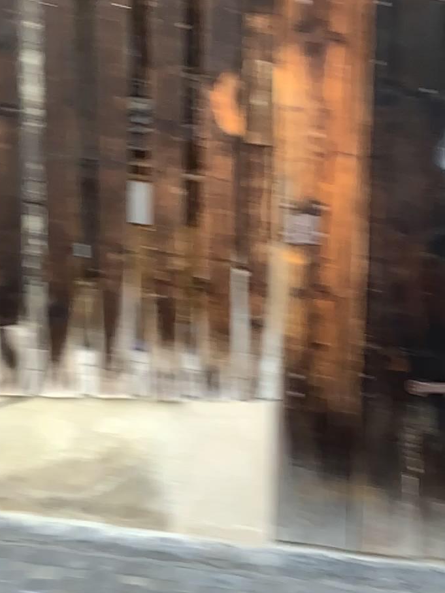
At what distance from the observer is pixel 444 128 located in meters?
3.55

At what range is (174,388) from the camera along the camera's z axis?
3.79 m

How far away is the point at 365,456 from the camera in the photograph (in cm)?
378

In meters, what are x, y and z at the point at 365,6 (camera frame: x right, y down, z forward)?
(0.49, -0.99, 3.50)

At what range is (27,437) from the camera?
387 centimetres

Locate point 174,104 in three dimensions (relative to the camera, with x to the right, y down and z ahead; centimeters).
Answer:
(-17, -67, 362)

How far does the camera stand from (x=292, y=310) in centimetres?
371

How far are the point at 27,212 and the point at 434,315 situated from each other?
149 cm

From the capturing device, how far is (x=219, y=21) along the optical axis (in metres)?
3.56

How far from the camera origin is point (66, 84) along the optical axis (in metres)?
3.64

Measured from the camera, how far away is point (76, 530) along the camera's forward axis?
3.83 meters

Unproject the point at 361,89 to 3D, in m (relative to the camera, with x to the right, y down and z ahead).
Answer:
(0.48, -0.71, 3.55)

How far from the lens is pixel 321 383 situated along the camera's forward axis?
148 inches
